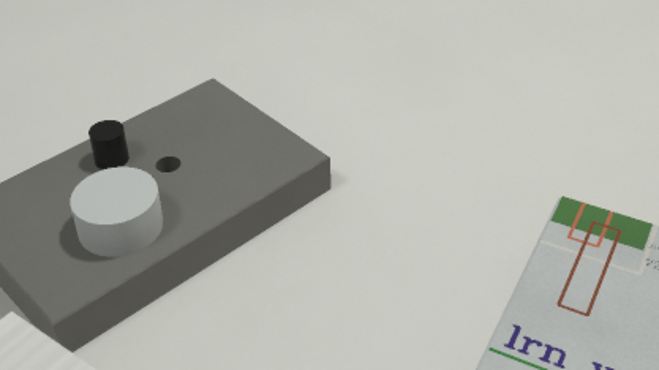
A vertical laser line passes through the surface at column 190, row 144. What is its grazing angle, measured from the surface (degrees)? 90
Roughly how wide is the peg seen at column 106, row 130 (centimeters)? 1.0
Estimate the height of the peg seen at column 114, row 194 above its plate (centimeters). 1.2
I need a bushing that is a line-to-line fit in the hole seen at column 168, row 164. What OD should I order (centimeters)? 0.8
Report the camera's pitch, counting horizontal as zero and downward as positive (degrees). 41
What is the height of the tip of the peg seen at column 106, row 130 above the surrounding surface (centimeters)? 1.1
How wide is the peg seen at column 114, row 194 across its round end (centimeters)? 2.3
